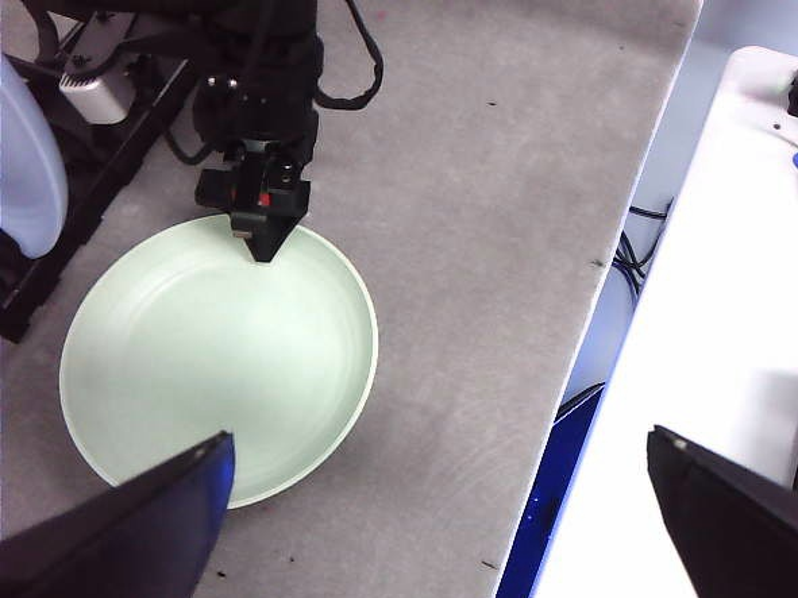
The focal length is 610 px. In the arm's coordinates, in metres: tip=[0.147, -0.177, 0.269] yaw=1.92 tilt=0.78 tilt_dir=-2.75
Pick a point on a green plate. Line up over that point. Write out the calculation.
Green plate: at (196, 340)
Where the gripper would land: (462, 547)
Gap right in the image ≈ -0.178 m
Gap up in the image ≈ 0.133 m
Image right, in the arm's axes = (cos(yaw), sin(yaw)) = (cos(1.92), sin(1.92)) = (-0.342, 0.940)
Image up, in the arm's axes = (-sin(yaw), cos(yaw)) = (-0.940, -0.342)
Move = gap right × image right + gap up × image up = -0.178 × (-0.342, 0.940) + 0.133 × (-0.940, -0.342) = (-0.064, -0.213) m
Target = tip + move = (0.147, -0.177) + (-0.064, -0.213) = (0.083, -0.390) m
Distance to move = √((-0.064)² + (-0.213)²) = 0.222 m
Already lined up (within 0.02 m)? 0.222 ≥ 0.02, so no
